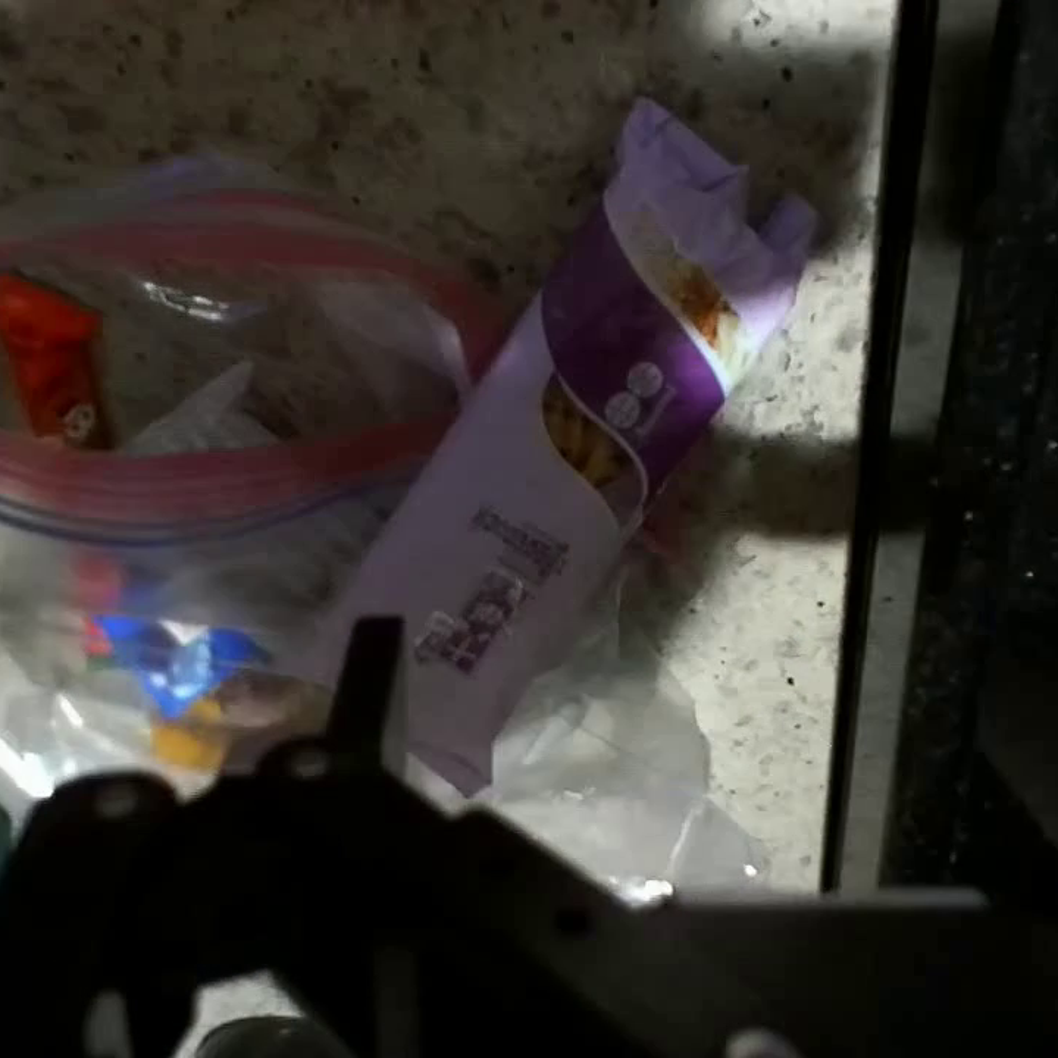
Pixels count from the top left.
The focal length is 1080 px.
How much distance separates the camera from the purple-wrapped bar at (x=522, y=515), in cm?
~24 cm.
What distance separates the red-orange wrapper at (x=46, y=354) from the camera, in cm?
~27 cm.
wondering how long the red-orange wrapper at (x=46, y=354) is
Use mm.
~40 mm.
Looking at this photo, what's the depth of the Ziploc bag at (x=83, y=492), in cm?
~29 cm.
